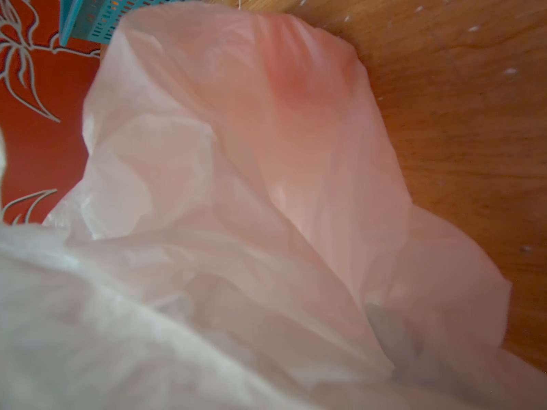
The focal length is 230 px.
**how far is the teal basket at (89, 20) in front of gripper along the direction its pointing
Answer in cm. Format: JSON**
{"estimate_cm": 27.9}

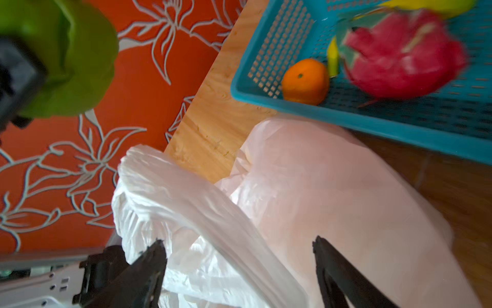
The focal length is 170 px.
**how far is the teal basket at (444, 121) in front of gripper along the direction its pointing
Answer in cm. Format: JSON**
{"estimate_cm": 12.2}

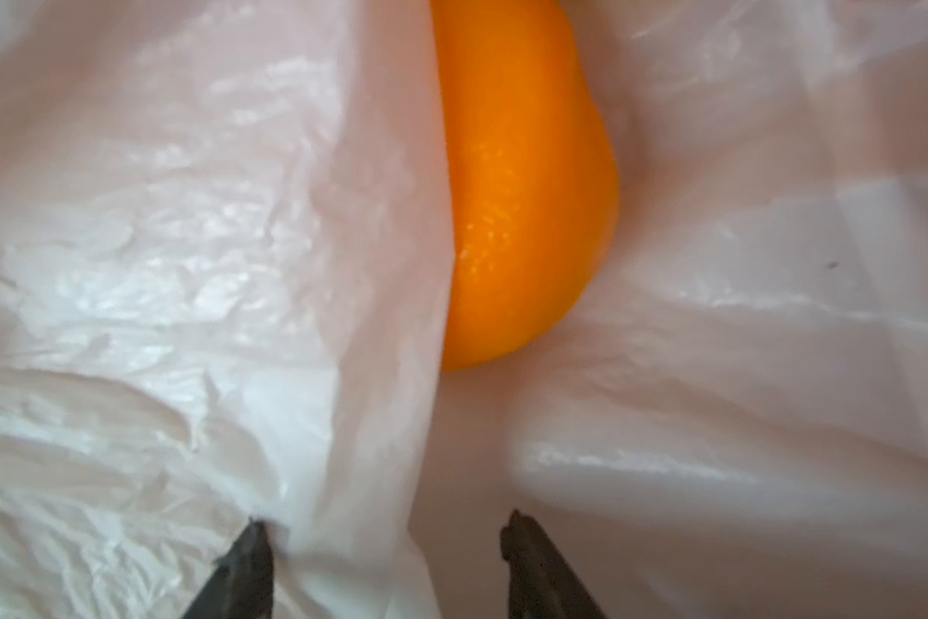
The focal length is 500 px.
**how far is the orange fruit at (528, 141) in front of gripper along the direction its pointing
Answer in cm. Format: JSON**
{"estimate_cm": 1.3}

